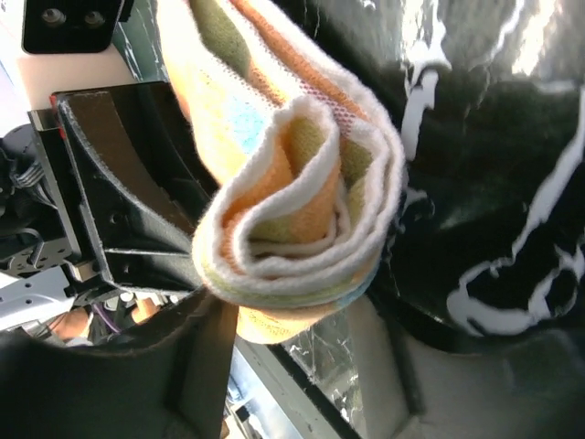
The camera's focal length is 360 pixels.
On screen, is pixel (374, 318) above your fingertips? no
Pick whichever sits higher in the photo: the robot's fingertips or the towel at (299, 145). the towel at (299, 145)
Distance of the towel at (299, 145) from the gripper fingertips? ~68 millimetres
